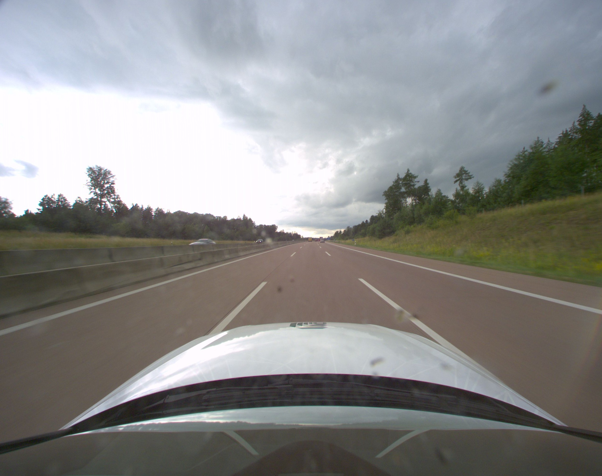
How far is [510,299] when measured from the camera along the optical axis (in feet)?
17.6

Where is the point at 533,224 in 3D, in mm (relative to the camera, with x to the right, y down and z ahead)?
(16771, -896, 16522)

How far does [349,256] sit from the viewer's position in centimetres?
1894

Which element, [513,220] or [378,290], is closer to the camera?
[378,290]

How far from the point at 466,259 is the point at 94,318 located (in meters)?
19.0

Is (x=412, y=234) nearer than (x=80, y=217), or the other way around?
(x=412, y=234)

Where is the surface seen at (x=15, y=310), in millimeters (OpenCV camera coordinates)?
(-6075, 1526, 4722)

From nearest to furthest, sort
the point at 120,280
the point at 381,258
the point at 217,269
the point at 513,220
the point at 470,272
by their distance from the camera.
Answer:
1. the point at 120,280
2. the point at 470,272
3. the point at 217,269
4. the point at 381,258
5. the point at 513,220

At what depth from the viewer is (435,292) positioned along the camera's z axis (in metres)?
6.22

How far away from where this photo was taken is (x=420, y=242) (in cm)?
2807

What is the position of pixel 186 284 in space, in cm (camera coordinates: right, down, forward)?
(-411, 162, 778)

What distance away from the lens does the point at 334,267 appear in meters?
11.6

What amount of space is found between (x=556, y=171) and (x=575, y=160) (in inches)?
72.3

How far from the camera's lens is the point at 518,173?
95.8ft

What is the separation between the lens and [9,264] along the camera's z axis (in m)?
6.50

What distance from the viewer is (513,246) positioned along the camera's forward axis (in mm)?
15126

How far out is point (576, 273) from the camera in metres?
9.25

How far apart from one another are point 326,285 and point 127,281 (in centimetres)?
678

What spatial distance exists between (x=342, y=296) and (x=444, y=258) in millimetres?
12418

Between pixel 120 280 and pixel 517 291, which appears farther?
pixel 120 280

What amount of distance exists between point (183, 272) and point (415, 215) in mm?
52579

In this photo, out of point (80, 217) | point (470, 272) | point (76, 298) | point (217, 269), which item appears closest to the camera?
point (76, 298)

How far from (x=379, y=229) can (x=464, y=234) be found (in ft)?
76.2
